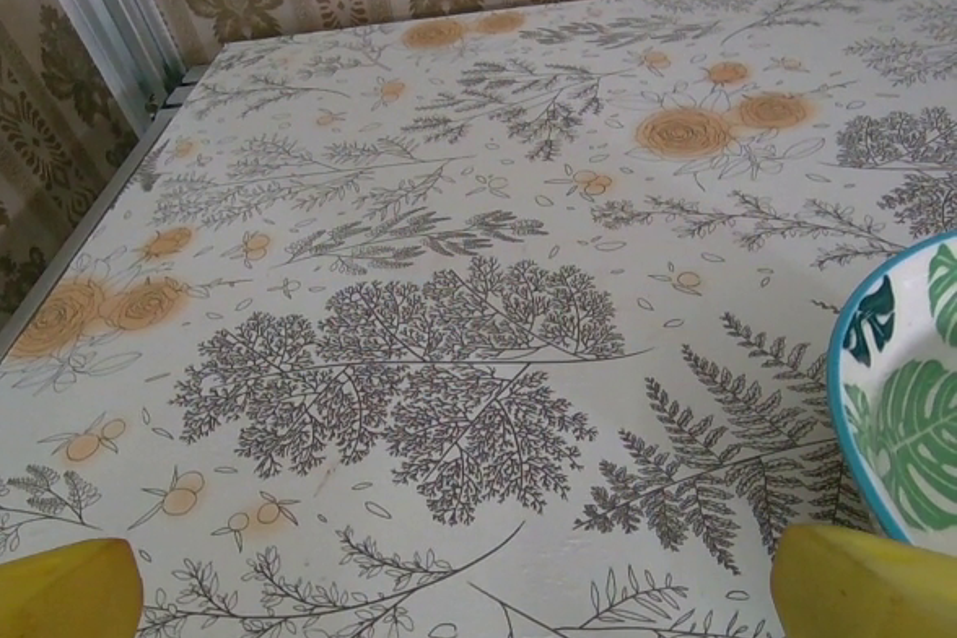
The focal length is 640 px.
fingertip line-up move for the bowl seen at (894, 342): 4.0 inches right, then 0.3 inches up
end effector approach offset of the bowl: 2.3 inches
